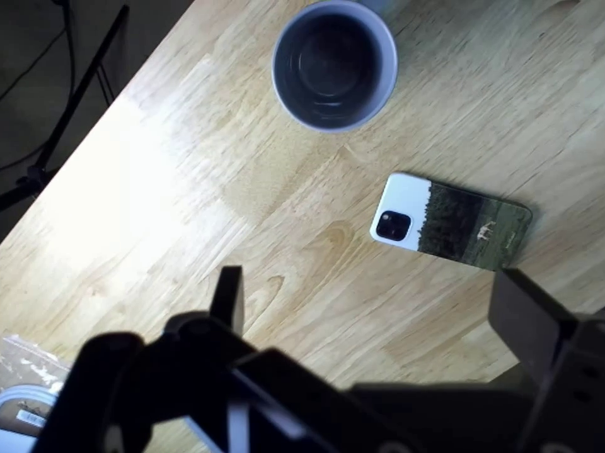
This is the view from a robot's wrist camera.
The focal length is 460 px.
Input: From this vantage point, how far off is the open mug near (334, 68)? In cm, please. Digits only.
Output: 42.5
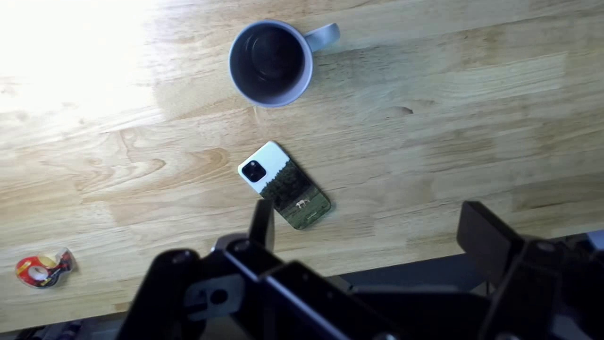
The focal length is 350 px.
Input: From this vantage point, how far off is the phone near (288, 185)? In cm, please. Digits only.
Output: 53.3
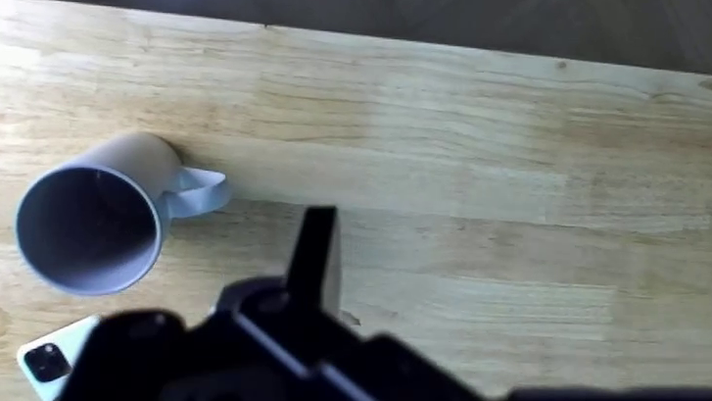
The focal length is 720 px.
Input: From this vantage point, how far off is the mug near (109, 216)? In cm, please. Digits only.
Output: 55.6
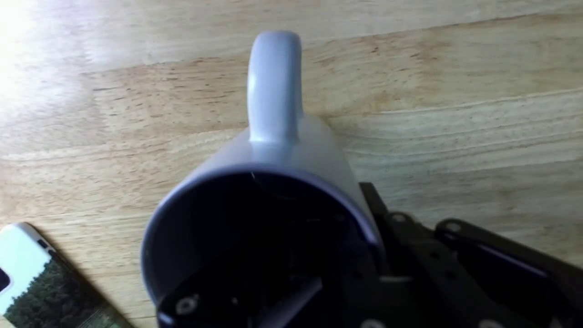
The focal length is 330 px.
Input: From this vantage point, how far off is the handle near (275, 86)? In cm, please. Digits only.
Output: 11.1
